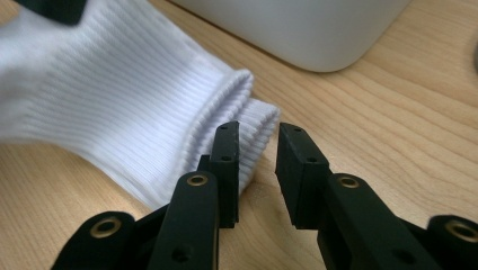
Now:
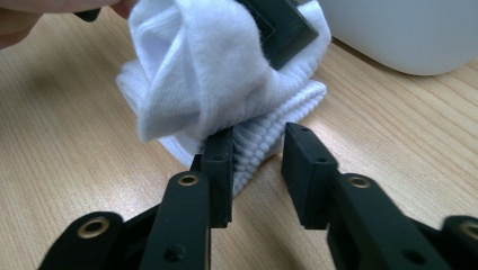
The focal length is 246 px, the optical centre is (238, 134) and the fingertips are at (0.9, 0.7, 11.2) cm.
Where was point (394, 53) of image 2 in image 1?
[299, 56]
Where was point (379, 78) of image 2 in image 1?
[294, 77]
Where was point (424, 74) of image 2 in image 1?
[330, 71]
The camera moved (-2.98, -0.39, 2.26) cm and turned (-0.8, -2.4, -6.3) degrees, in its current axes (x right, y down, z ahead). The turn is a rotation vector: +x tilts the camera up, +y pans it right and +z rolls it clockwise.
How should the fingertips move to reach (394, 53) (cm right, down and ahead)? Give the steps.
Match in image 1: (299, 56)
Lens distortion: small
Corrected for the turn = (299, 56) rotated by (0.8, 2.4, 6.3) degrees = (319, 59)
Disparity in x = 319 - 394 = -75 px
Pixels from centre = 319 - 238 = 81 px
Depth = (focal length * move right - pixels from centre * move ahead) / disparity = (246 * (-2.98) - 81 * 2.26) / (-75) = (-733.08 - 183.06) / (-75) = -916.14 / (-75) = 12.2 cm
Right of the camera = (x - centre x) * depth / focal length = (394 - 238) * 12.2 / 246 = 7.7 cm
Down from the camera = (y - centre y) * depth / focal length = (53 - 134) * 12.2 / 246 = -4.0 cm
Offset = (right, down, depth) - fingertips = (7.7, -4.0, 12.2) - (0.9, 0.7, 11.2) = (6.8, -4.7, 1.0) cm
Between the fingers? no
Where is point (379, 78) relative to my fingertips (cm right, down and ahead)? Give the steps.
Match in image 1: (294, 77)
Lens distortion: small
Corrected for the turn = (294, 77) rotated by (0.8, 2.4, 6.3) degrees = (311, 80)
Disparity in x = 311 - 379 = -68 px
Pixels from centre = 311 - 238 = 73 px
Depth = (focal length * move right - pixels from centre * move ahead) / disparity = (246 * (-2.98) - 73 * 2.26) / (-68) = (-733.08 - 164.98) / (-68) = -898.06 / (-68) = 13.2 cm
Right of the camera = (x - centre x) * depth / focal length = (379 - 238) * 13.2 / 246 = 7.6 cm
Down from the camera = (y - centre y) * depth / focal length = (78 - 134) * 13.2 / 246 = -3.0 cm
Offset = (right, down, depth) - fingertips = (7.6, -3.0, 13.2) - (0.9, 0.7, 11.2) = (6.7, -3.7, 2.0) cm
Between the fingers? no
